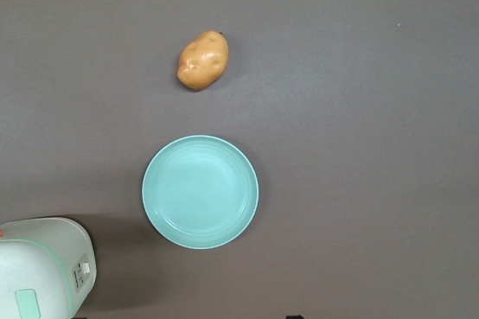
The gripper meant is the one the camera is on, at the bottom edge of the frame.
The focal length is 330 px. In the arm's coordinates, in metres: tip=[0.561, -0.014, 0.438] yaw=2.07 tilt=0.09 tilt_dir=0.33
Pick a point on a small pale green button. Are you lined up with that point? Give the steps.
Small pale green button: at (28, 303)
Where the gripper would land: (210, 173)
Gap right in the picture ≈ -0.241 m
Gap up in the picture ≈ -0.143 m
Picture right, in the arm's axes = (cos(yaw), sin(yaw)) = (cos(2.07), sin(2.07)) = (-0.479, 0.878)
Picture up, in the arm's axes = (-sin(yaw), cos(yaw)) = (-0.878, -0.479)
Move = gap right × picture right + gap up × picture up = -0.241 × (-0.479, 0.878) + (-0.143) × (-0.878, -0.479) = (0.241, -0.143) m
Goal = tip + move = (0.561, -0.014) + (0.241, -0.143) = (0.802, -0.157) m
Length of the move = √(0.241² + (-0.143)²) = 0.280 m
Lined up (within 0.02 m)? 0.280 ≥ 0.02, so no
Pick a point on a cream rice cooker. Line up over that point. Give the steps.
Cream rice cooker: at (3, 284)
Where the gripper would land: (210, 173)
Gap right in the picture ≈ -0.270 m
Gap up in the picture ≈ -0.116 m
Picture right, in the arm's axes = (cos(yaw), sin(yaw)) = (cos(2.07), sin(2.07)) = (-0.479, 0.878)
Picture up, in the arm's axes = (-sin(yaw), cos(yaw)) = (-0.878, -0.479)
Move = gap right × picture right + gap up × picture up = -0.270 × (-0.479, 0.878) + (-0.116) × (-0.878, -0.479) = (0.231, -0.181) m
Goal = tip + move = (0.561, -0.014) + (0.231, -0.181) = (0.792, -0.195) m
Length of the move = √(0.231² + (-0.181)²) = 0.293 m
Lined up before moving (within 0.02 m)? 0.293 ≥ 0.02, so no
